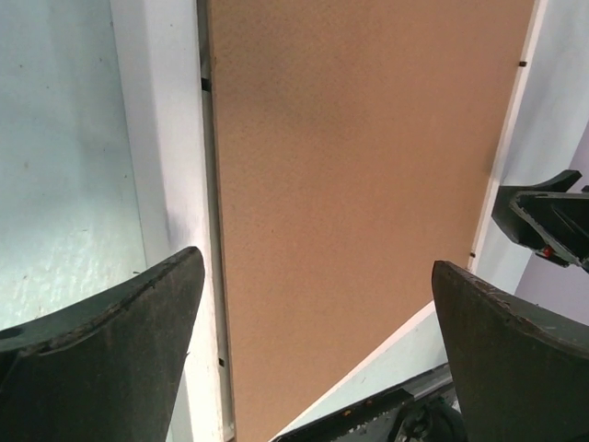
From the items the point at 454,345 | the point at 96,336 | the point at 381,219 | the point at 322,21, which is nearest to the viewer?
the point at 96,336

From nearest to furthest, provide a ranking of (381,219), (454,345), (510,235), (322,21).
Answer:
1. (454,345)
2. (322,21)
3. (381,219)
4. (510,235)

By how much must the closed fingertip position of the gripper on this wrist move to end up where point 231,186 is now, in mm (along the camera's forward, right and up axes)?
(21, -35, 33)

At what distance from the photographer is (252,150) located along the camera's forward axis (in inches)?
6.74

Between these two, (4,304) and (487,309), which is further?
(4,304)

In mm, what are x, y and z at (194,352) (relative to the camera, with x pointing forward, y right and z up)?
(192, -47, -63)

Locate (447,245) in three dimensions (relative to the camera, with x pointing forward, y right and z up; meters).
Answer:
(0.364, 0.145, -0.023)

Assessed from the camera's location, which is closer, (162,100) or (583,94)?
(162,100)

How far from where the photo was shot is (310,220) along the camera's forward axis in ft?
0.700

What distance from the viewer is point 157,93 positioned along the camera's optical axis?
0.146m

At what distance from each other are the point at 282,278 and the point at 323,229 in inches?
1.43

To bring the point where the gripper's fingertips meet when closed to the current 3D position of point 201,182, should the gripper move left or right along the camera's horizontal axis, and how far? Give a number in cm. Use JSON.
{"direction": "left", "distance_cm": 4.6}

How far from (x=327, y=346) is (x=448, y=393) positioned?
39.8cm

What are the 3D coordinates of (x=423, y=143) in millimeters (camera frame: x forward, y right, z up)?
(270, 90, 54)

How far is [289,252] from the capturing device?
211mm

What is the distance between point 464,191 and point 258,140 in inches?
9.71

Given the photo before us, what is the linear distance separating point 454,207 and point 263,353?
0.219 meters

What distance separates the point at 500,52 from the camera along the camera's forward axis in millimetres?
309

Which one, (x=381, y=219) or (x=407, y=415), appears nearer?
(x=381, y=219)

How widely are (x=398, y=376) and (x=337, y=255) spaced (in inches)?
10.74

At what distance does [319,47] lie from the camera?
17.8 centimetres

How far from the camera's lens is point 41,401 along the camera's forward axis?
0.220 ft

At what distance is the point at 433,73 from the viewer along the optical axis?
9.84 inches

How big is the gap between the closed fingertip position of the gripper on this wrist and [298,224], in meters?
0.061

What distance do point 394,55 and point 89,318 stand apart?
0.198m

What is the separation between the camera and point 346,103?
202mm

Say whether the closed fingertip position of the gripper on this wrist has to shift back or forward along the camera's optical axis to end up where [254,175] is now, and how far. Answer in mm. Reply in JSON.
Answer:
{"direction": "forward", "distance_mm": 27}
